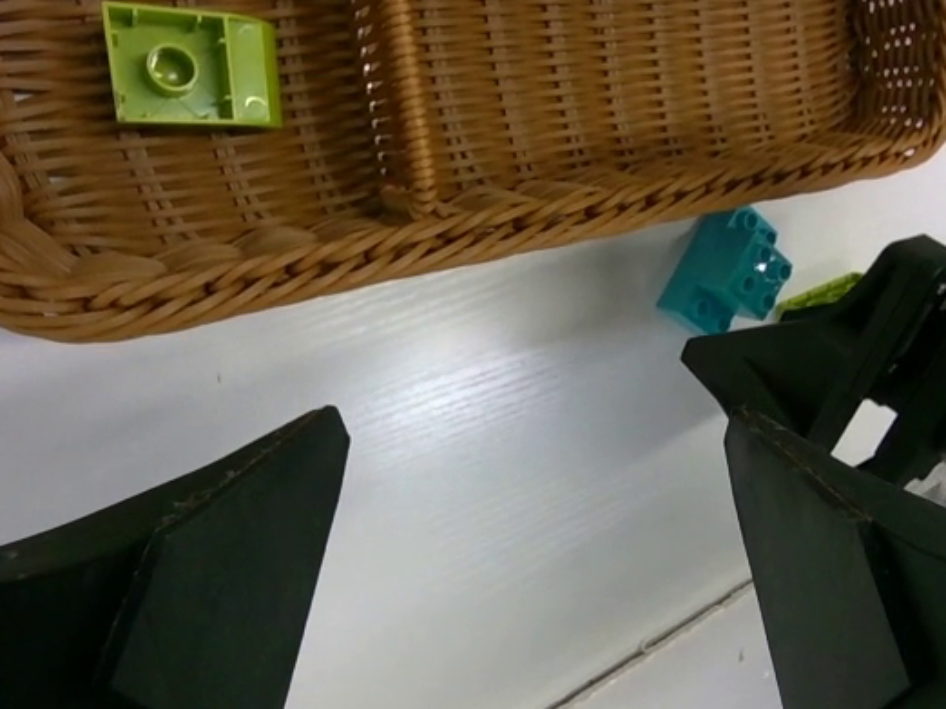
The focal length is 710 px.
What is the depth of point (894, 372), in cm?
23.1
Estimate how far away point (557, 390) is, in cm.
32.7
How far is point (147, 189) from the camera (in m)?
0.225
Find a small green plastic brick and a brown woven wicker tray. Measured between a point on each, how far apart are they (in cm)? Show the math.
Small green plastic brick: pixel (185, 64), depth ≈ 20.7 cm
Brown woven wicker tray: pixel (515, 77), depth ≈ 28.1 cm
Difference across the image ≈ 9.5 cm
Depth difference = 28.1 - 20.7 = 7.4 cm
Distance = √(difference across the image² + depth difference²) = √(9.5² + 7.4²) = 12.0 cm
